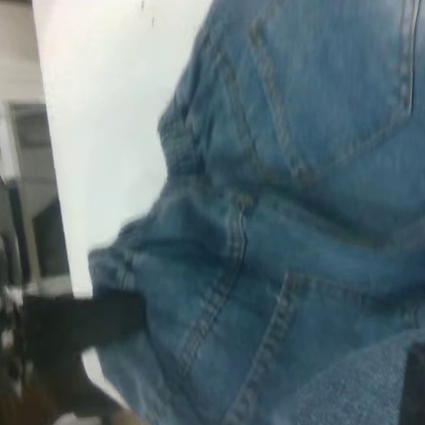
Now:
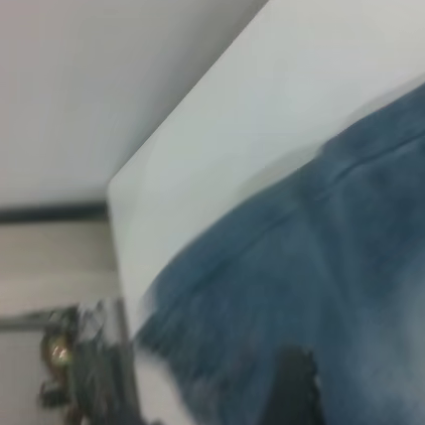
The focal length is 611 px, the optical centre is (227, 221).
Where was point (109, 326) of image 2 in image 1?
[6, 159]
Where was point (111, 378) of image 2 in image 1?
[8, 211]
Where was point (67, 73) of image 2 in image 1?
out of view
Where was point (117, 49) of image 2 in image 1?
out of view
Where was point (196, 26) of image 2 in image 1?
out of view
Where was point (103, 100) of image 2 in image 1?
out of view
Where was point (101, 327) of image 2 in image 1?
out of view
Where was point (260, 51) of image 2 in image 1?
out of view
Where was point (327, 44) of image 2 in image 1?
out of view
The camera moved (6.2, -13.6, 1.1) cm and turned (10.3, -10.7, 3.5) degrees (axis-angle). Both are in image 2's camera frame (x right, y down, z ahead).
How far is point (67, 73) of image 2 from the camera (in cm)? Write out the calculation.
Match in image 1: out of view, so can't triangulate
Estimated depth ≈ 49.0 cm
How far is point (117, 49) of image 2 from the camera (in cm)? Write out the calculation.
Match in image 1: out of view, so can't triangulate
Estimated depth ≈ 46.5 cm
